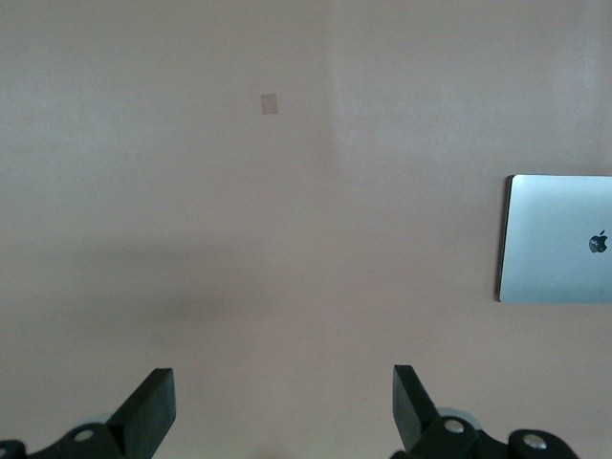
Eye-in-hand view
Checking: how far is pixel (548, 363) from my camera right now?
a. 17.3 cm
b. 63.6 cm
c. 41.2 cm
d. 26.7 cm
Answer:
b.
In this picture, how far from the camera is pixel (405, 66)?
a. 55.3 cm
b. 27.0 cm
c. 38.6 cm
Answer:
a.
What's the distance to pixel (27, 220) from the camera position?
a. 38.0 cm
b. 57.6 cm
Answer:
b.
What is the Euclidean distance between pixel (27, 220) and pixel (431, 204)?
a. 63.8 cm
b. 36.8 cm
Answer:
a.
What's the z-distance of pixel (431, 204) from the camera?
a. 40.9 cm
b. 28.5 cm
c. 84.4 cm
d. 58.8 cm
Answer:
d.
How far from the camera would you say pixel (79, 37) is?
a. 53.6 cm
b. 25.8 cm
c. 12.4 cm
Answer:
a.
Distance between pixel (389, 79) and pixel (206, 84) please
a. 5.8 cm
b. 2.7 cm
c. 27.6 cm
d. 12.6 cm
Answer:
c.
